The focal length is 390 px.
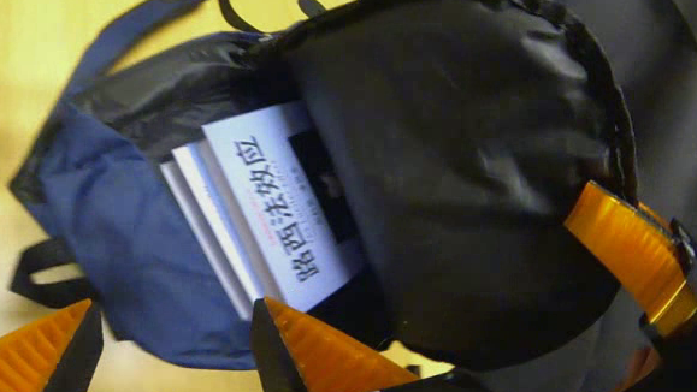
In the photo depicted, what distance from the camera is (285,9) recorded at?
42.5 cm

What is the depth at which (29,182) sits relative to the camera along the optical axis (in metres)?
0.200

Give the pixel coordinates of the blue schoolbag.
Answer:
[125, 232]

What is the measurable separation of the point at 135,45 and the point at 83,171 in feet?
0.497

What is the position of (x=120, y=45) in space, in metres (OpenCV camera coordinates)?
(-0.185, -0.148, 0.258)

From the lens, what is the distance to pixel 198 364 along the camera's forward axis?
0.862ft

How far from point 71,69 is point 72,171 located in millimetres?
124

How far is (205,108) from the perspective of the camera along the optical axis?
0.279 meters

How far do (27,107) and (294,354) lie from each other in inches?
11.56

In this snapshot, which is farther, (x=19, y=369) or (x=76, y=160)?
(x=76, y=160)

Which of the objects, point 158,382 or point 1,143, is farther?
point 158,382

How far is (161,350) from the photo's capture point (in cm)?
24.5

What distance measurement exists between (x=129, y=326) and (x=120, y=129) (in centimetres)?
16.9

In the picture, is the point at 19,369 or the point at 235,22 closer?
the point at 19,369

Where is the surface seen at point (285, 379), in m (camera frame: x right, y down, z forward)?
(-0.012, 0.061, 0.100)

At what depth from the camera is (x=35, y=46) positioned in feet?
0.731

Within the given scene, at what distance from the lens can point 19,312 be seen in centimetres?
19.5

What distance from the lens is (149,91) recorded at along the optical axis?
233mm
